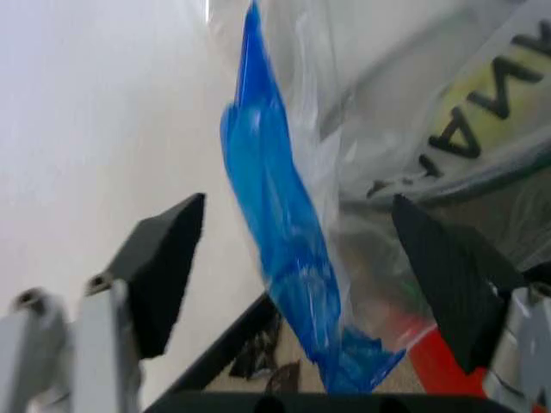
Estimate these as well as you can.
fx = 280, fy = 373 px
Question: which is deeper the spot at (180,342) or the spot at (128,153)
Answer: spot at (180,342)

Question: Please report the distance between the lens and the spot at (31,243). In cm, please. Digits only.
Answer: 41.0

Question: how far away is the spot at (171,132) from the camera in this shot
In cm, please. Digits only.
Answer: 44.4

